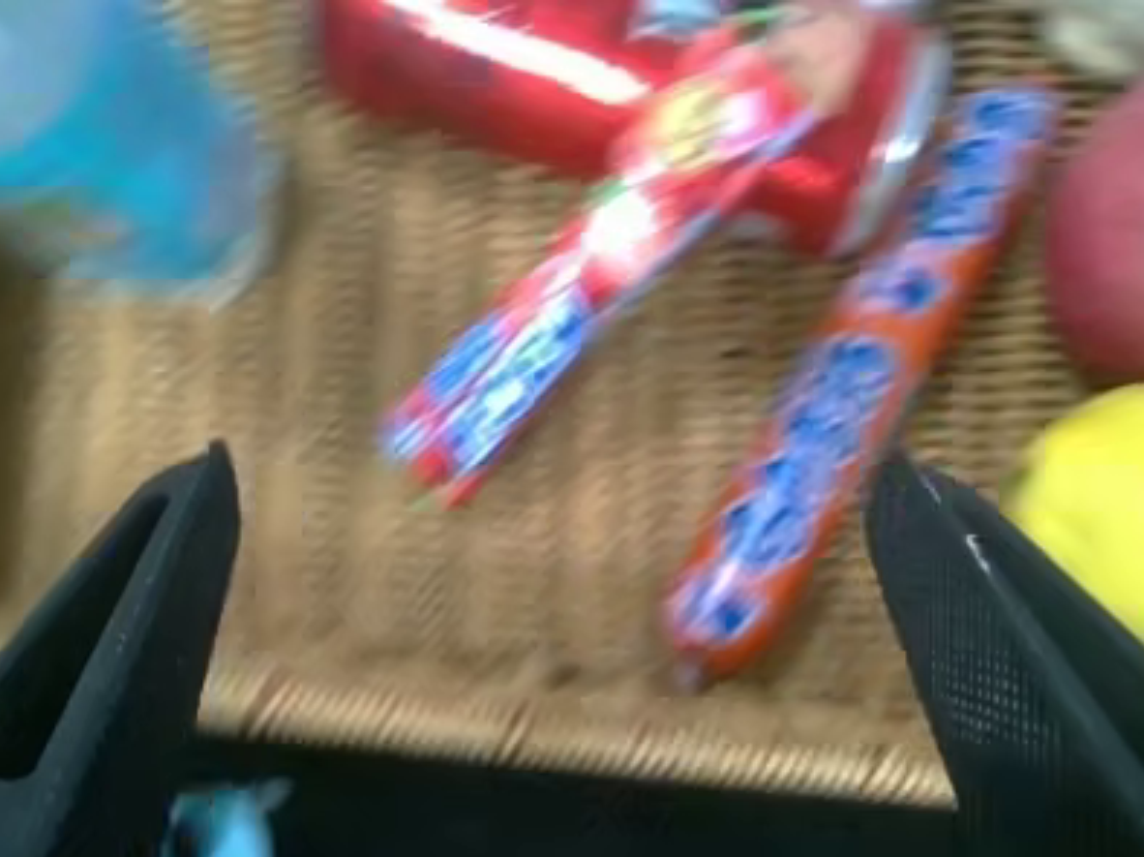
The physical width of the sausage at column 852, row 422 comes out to 3 centimetres.
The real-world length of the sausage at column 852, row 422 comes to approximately 17 centimetres.
